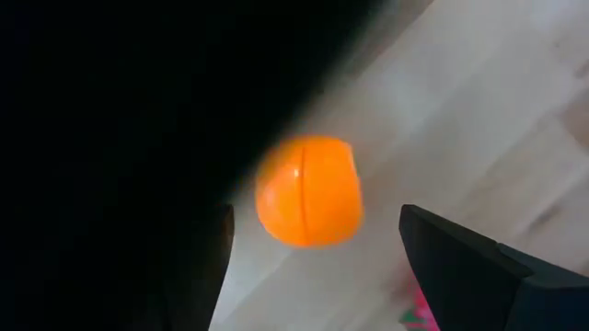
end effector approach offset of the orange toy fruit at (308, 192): 15 mm
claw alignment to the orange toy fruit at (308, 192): left 5 mm, then up 5 mm
